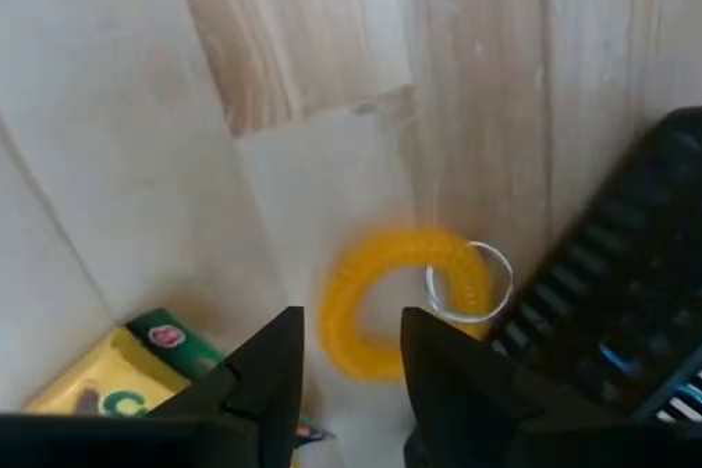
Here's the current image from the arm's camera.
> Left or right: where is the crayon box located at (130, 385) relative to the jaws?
Left.
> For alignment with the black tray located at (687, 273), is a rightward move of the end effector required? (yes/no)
Yes.
